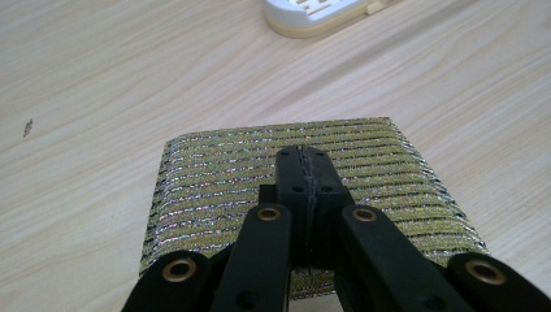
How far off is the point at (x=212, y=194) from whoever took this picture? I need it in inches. The depth is 4.6 in.
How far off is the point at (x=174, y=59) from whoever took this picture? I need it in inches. The depth is 9.5 in.
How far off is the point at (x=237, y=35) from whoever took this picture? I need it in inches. The depth is 9.7 in.
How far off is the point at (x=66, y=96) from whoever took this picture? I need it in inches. The depth is 9.3 in.
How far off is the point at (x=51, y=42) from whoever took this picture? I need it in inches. The depth is 10.4 in.
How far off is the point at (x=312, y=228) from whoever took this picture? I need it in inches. The depth is 3.3 in.
